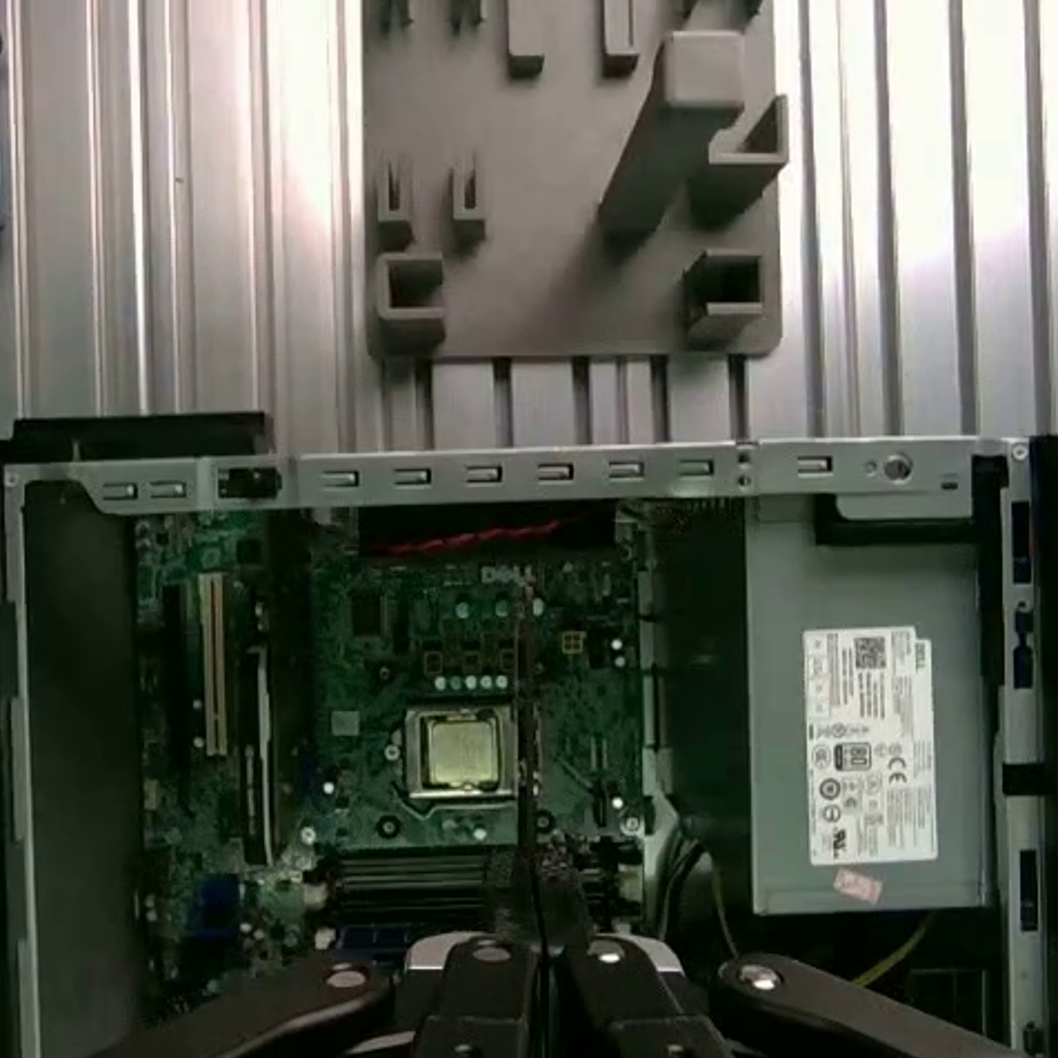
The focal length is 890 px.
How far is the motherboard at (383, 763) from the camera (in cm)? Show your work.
Actual size: about 24.2 cm
Edge pixels: (142, 766), (642, 761)
Size in pixels = sqrt((642 - 142)^2 + (766 - 761)^2) = 500 px
Distance from the camera = focal length * actual size / size in pixels = 890 * 24.2 / 500 = 43.1 cm
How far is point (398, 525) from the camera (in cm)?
28.5
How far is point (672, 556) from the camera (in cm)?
39.8
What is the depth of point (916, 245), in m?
0.445
